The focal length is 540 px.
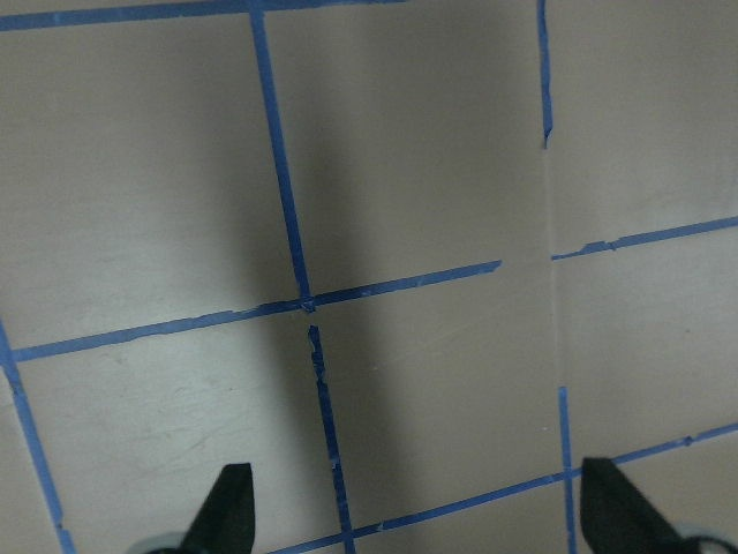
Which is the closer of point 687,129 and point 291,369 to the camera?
point 291,369

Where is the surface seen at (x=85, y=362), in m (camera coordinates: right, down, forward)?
(-0.242, 0.072, 0.445)

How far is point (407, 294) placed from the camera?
49.9 cm

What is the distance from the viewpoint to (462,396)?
534 millimetres

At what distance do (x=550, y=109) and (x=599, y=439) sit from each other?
0.35 m

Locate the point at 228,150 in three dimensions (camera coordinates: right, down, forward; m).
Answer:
(-0.121, -0.101, 0.436)

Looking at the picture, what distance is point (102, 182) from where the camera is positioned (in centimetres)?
41.9

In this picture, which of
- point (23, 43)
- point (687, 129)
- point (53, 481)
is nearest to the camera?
point (23, 43)

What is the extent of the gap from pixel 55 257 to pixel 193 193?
0.12 meters

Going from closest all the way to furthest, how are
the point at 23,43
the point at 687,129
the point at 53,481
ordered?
the point at 23,43 < the point at 53,481 < the point at 687,129

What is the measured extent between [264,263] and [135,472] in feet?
0.71

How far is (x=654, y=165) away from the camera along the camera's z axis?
0.53m

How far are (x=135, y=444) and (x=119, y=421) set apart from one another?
0.03 m

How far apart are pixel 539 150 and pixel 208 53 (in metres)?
0.30

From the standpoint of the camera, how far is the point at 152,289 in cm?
44.5

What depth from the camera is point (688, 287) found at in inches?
22.59

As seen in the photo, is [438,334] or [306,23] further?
[438,334]

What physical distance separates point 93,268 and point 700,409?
0.64 meters

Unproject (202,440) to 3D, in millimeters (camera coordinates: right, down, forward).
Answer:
(-157, 147, 481)

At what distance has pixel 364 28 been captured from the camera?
43.9cm

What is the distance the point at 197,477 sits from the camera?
487 millimetres

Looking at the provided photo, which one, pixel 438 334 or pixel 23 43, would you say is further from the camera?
pixel 438 334

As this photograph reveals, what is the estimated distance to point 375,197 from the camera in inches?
18.63
